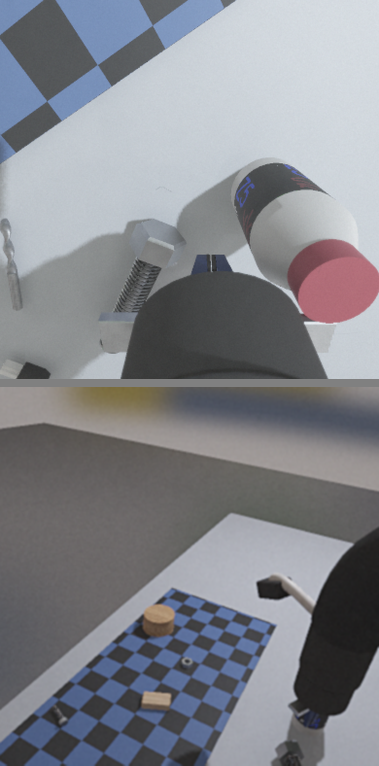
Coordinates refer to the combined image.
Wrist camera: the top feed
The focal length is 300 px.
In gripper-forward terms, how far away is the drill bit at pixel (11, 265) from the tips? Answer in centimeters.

Approx. 3.4 cm.

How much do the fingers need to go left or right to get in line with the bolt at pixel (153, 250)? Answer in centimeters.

Left 3.4 cm.

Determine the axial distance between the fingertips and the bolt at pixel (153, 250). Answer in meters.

Approx. 0.013 m.

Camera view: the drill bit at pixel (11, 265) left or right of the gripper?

Left.

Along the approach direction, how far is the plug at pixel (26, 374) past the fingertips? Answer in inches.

Approx. 0.9 in.

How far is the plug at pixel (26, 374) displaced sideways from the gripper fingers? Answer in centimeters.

Left 15.3 cm.

